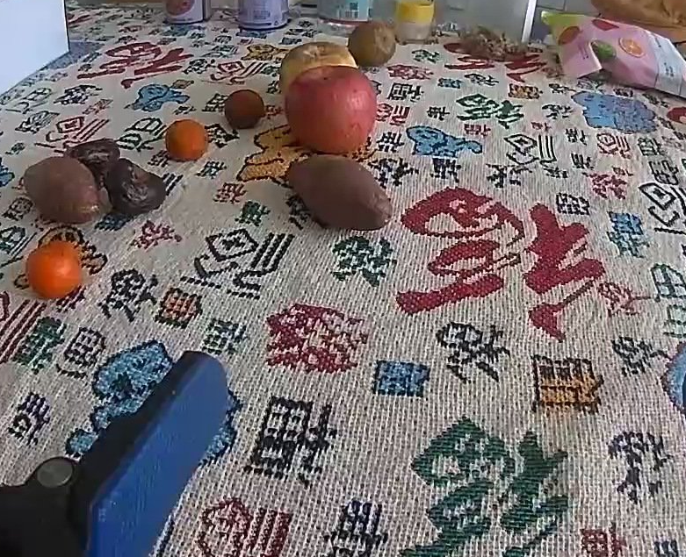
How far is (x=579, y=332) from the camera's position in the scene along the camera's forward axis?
0.255 metres

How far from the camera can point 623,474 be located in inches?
7.60

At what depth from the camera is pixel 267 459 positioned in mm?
208

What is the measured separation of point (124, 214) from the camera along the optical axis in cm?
32.6

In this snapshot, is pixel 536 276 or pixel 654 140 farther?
pixel 654 140

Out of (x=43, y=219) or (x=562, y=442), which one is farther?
(x=43, y=219)

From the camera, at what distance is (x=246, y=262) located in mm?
295

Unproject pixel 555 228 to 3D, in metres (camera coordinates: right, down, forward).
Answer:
(0.134, -0.030, 0.322)

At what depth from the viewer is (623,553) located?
0.166 metres

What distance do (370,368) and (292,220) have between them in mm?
119

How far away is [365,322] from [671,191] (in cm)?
26.0

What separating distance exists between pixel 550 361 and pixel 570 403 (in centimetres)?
2.6

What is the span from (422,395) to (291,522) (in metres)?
0.081

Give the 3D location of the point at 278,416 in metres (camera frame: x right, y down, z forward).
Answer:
(-0.028, 0.058, 0.224)

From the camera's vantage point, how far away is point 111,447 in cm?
7.9

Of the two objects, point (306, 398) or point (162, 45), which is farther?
point (162, 45)

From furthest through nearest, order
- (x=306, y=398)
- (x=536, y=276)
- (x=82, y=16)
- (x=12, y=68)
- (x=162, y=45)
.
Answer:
(x=82, y=16), (x=162, y=45), (x=12, y=68), (x=536, y=276), (x=306, y=398)

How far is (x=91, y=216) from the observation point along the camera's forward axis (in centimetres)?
30.2

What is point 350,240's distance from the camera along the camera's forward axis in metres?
0.310

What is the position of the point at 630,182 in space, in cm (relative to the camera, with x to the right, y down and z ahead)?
(20.8, -6.7, 34.9)

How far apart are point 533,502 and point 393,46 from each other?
0.460 metres

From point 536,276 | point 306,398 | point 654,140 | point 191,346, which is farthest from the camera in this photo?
point 654,140

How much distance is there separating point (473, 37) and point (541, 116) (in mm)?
181
